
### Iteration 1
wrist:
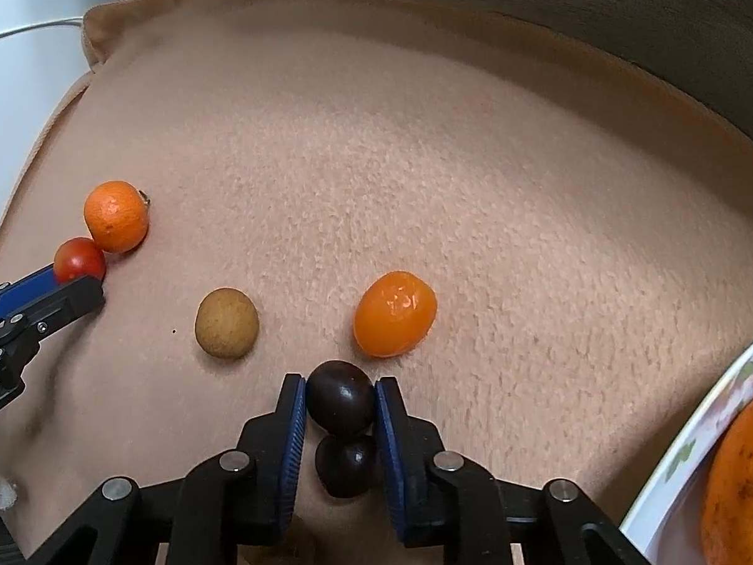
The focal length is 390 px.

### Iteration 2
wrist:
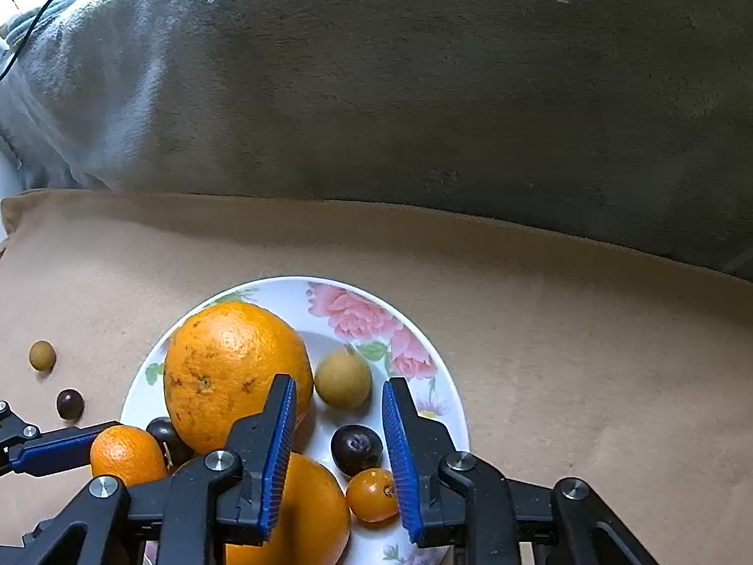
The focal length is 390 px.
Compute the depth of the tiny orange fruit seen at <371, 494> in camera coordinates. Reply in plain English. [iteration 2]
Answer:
The tiny orange fruit seen at <371, 494> sits about 13.8 cm away.
